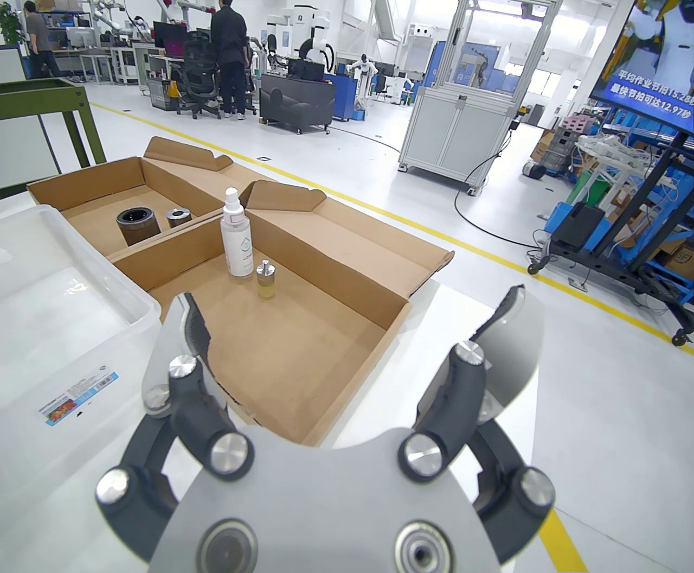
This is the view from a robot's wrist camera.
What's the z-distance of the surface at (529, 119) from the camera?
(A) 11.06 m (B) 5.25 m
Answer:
(B)
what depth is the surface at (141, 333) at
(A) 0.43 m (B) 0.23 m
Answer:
(B)
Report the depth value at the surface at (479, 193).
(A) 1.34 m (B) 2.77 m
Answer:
(B)
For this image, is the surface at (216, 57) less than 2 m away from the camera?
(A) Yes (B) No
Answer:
(B)
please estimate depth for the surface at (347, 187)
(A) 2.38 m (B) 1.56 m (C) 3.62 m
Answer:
(A)
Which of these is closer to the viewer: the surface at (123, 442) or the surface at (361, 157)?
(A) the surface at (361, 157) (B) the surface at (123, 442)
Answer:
(B)
